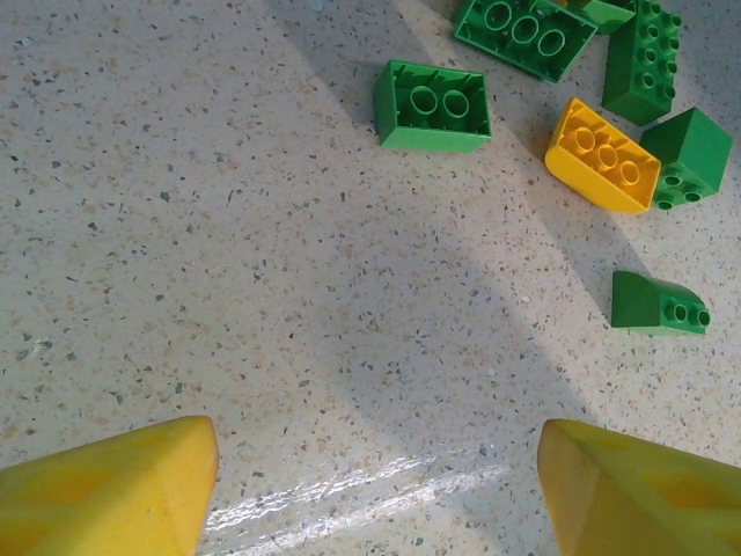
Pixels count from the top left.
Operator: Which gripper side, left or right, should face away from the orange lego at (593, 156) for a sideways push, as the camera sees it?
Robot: left
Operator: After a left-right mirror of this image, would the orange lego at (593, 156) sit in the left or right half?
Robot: left
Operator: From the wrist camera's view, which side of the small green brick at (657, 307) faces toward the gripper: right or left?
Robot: left
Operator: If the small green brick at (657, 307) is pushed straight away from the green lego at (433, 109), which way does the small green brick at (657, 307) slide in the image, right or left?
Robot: right
